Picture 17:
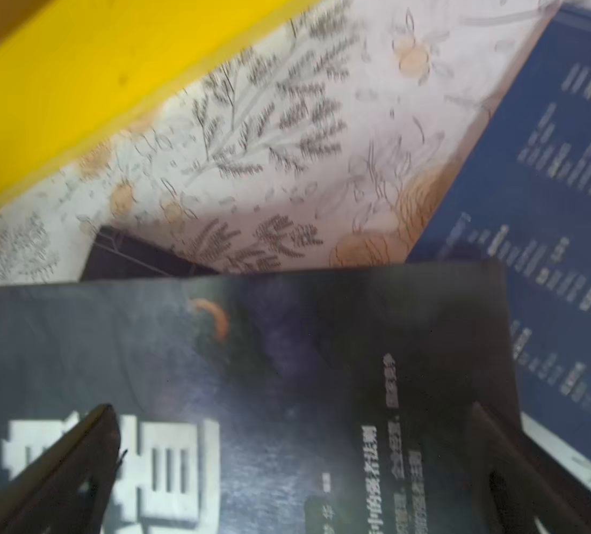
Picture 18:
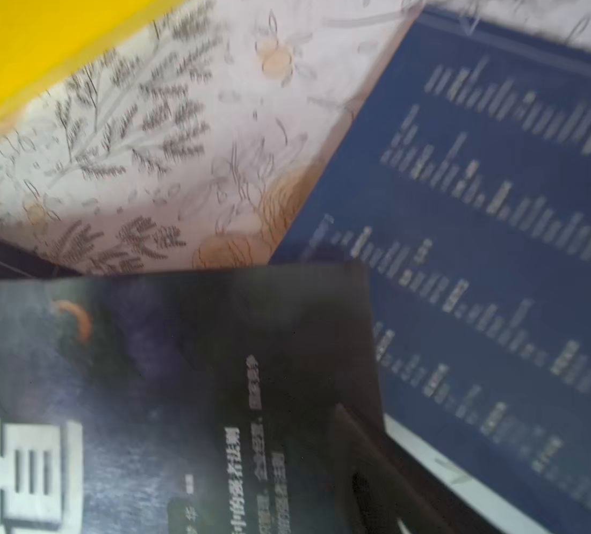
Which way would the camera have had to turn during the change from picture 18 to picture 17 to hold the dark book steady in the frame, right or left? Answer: right
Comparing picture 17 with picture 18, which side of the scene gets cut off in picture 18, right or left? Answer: left
